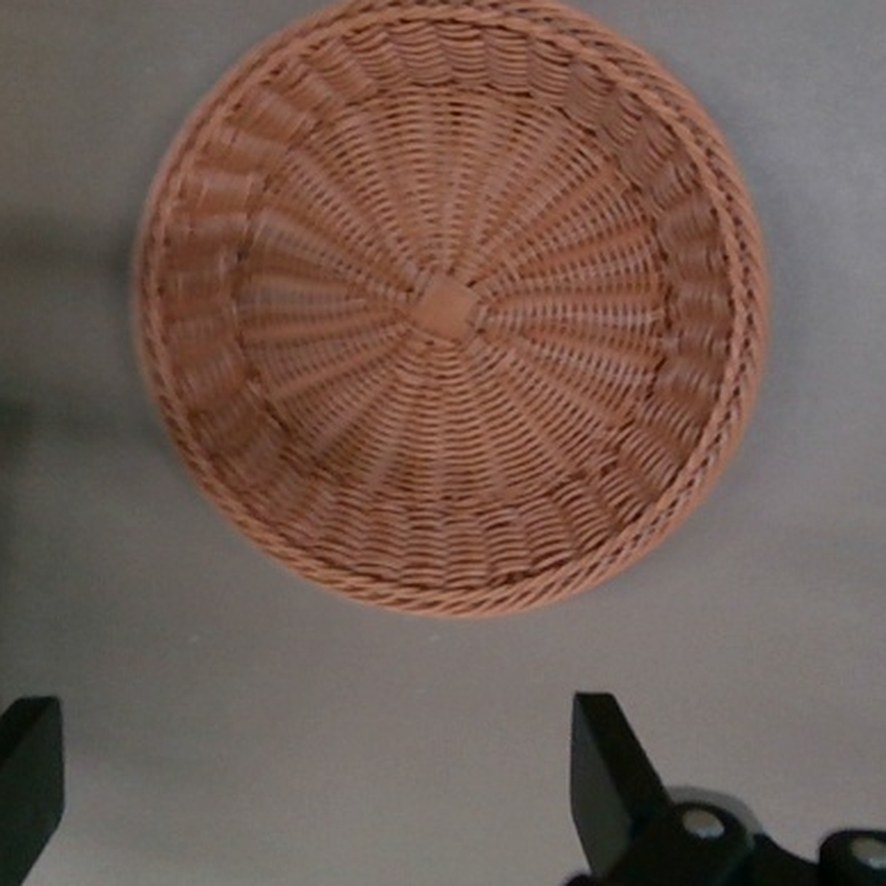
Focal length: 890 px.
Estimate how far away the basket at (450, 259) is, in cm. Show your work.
Real size ≈ 29.0 cm
Edges: (138, 301), (763, 301)
Size in pixels = 763 - 138 = 625 px
Distance = focal length · real size / size in pixels = 890 · 29.0 / 625 = 41.3 cm
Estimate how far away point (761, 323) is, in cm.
40.4
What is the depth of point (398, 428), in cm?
46.2
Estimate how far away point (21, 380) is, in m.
0.490
